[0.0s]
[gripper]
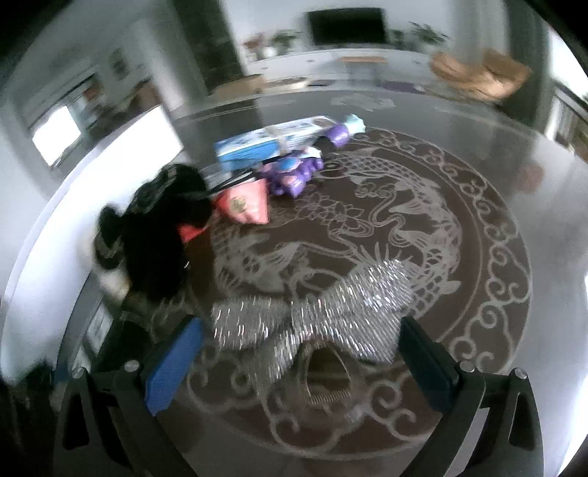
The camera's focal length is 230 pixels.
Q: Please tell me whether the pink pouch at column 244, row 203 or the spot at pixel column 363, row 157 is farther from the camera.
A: The spot at pixel column 363, row 157.
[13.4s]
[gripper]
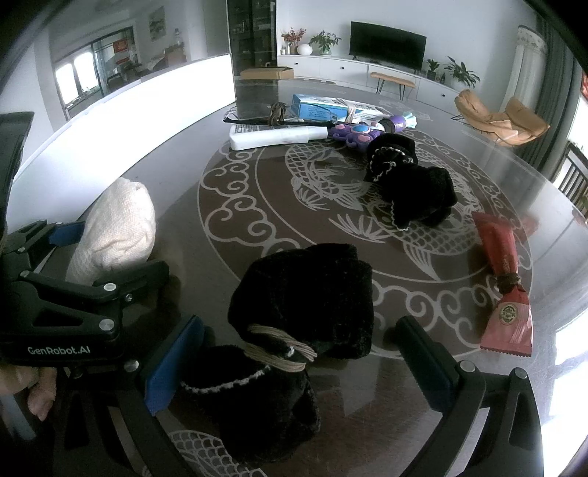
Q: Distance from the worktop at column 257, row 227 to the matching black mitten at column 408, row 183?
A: 0.120 m.
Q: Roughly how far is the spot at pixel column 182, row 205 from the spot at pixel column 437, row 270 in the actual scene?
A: 0.212 m.
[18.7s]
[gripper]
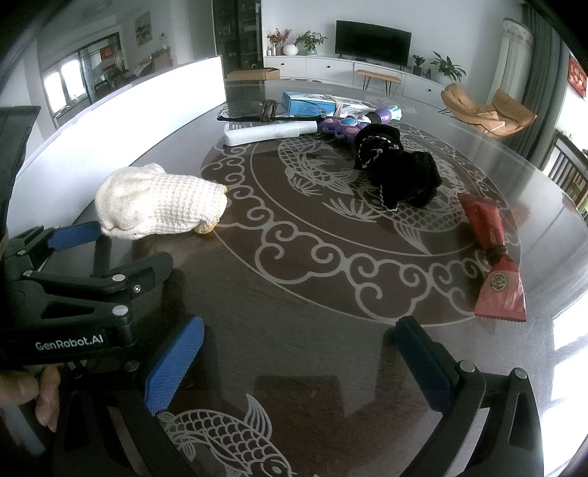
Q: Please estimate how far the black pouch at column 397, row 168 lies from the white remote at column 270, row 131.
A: 0.149 m.
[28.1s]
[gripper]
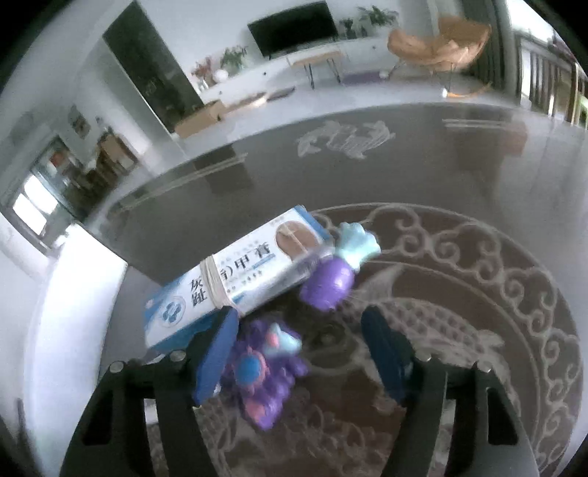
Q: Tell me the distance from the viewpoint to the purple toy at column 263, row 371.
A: 0.115 m.
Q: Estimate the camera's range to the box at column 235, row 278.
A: 0.141 m.
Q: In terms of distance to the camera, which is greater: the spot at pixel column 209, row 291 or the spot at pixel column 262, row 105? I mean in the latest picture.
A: The spot at pixel column 262, row 105.
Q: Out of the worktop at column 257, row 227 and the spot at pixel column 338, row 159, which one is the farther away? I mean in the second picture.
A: The spot at pixel column 338, row 159.
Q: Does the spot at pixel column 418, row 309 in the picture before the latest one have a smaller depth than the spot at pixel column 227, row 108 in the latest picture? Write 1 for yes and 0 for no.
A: 1
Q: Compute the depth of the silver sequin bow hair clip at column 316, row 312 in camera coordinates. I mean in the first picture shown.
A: 0.128 m.
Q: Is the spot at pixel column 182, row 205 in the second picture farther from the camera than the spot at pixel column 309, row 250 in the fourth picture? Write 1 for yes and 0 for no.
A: 1
